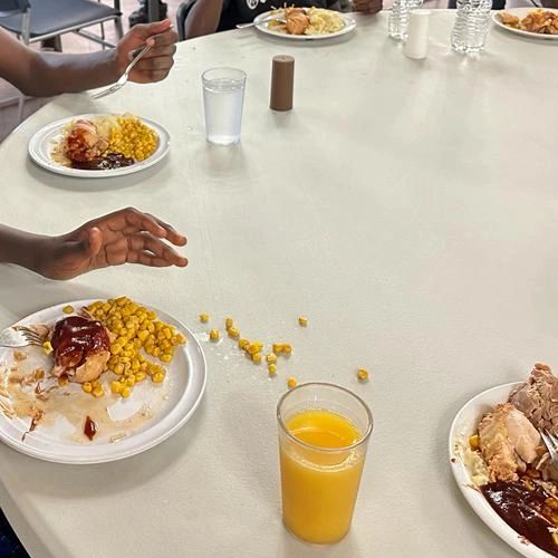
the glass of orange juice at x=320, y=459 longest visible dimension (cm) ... 14.3
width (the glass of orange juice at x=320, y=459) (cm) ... 7.6
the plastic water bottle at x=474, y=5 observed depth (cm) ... 188.8
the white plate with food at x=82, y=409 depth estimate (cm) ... 102.6
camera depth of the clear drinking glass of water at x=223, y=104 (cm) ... 151.6
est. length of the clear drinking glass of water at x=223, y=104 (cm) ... 11.8
